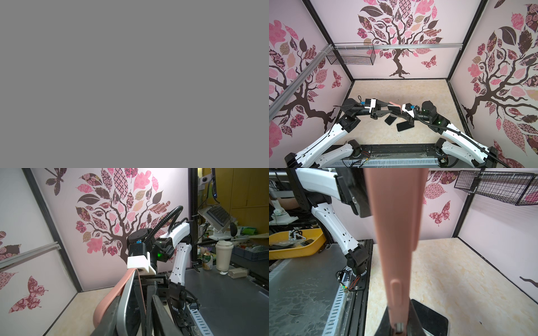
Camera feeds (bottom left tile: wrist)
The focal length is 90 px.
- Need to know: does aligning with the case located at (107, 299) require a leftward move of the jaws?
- yes
